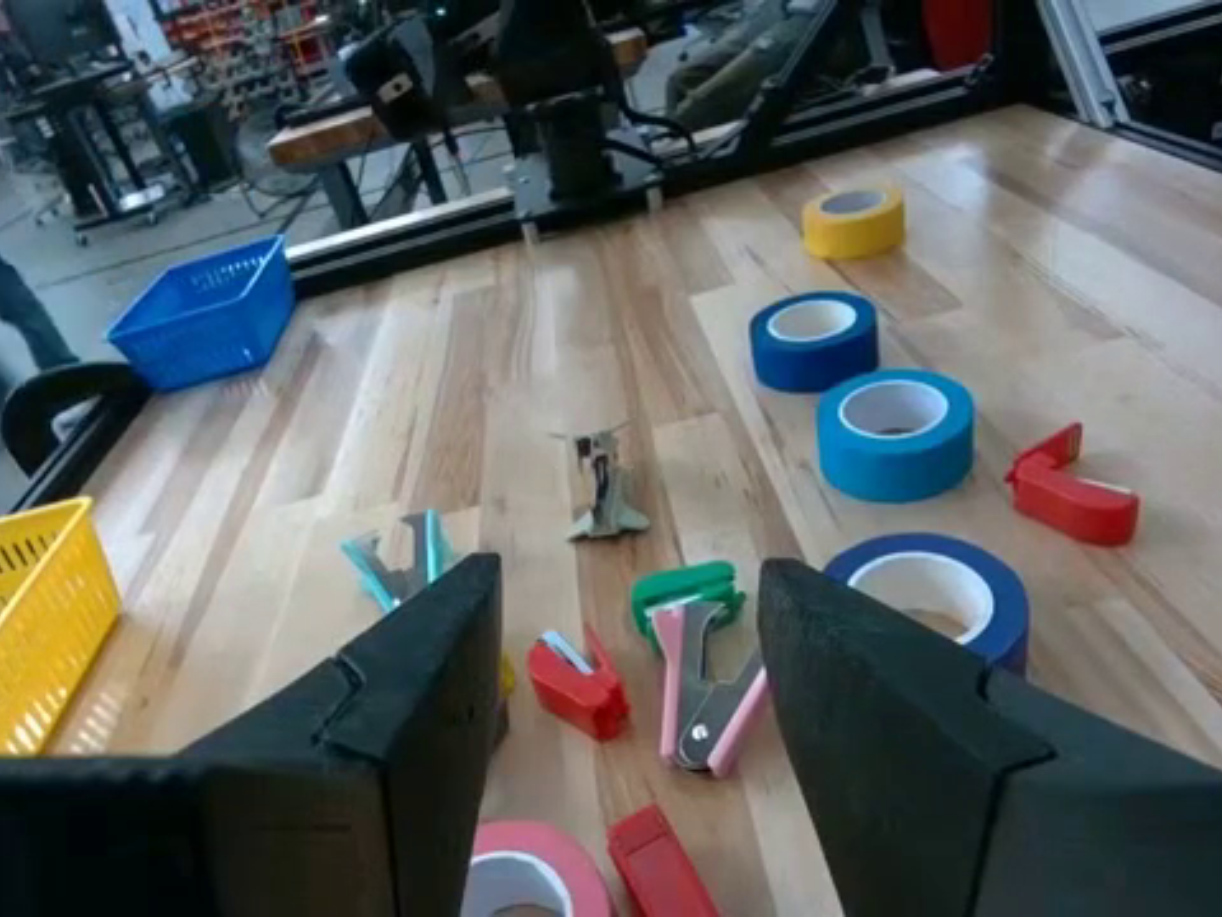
- In a vertically flipped version of this photo, is the yellow tape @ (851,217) on the left or right?
1. right
2. left
- 1
- To set a sponge in the opposite half of the image from the yellow tape, should the robot put it in the right or left half?
1. right
2. left
- 2
- Applying a synthetic depth-of-field filter focused right near the lens, which would lose more detail, the yellow tape or the blue tape roll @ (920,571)?
1. the yellow tape
2. the blue tape roll
- 1
